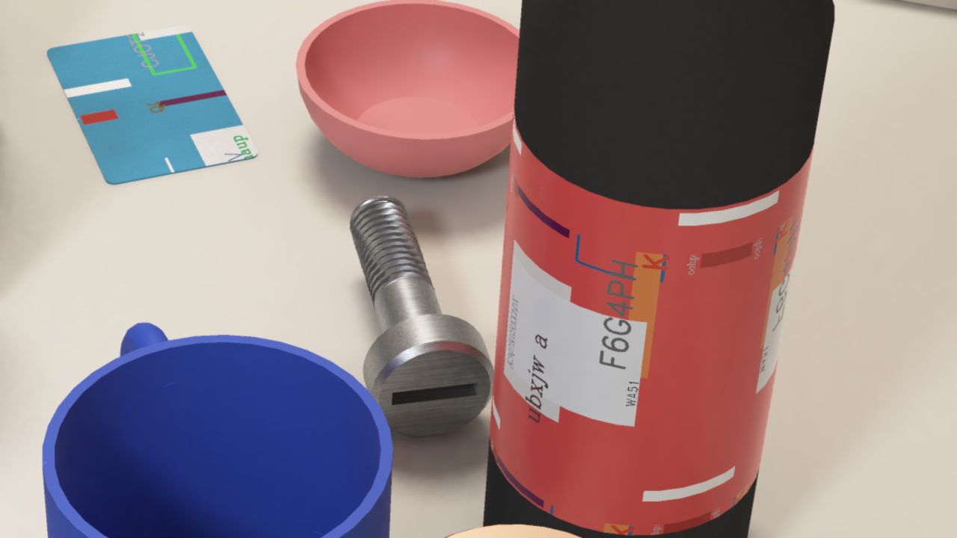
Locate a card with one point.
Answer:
(150, 104)

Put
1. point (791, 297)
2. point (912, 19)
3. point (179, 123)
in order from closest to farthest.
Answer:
point (791, 297), point (179, 123), point (912, 19)

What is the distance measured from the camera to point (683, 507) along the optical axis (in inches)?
26.02

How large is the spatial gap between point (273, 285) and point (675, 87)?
0.848 feet

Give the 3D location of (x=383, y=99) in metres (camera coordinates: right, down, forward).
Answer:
(-0.034, -0.060, 0.878)

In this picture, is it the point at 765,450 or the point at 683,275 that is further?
the point at 765,450

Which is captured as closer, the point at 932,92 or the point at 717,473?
the point at 717,473

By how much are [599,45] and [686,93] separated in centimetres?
2.3

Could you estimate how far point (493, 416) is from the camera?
68.2 centimetres

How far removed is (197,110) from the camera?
0.874 m

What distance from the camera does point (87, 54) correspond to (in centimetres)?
89.7

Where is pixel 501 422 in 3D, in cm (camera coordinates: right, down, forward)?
(0.6, 4.2, 67.3)

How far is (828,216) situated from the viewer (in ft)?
2.775

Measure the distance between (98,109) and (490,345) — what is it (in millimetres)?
181

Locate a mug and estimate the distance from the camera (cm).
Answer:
(217, 444), 67.1 cm

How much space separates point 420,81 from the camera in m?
0.883

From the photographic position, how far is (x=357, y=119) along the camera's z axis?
2.849ft

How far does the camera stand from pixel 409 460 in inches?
29.15

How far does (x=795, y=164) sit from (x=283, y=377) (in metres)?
0.147
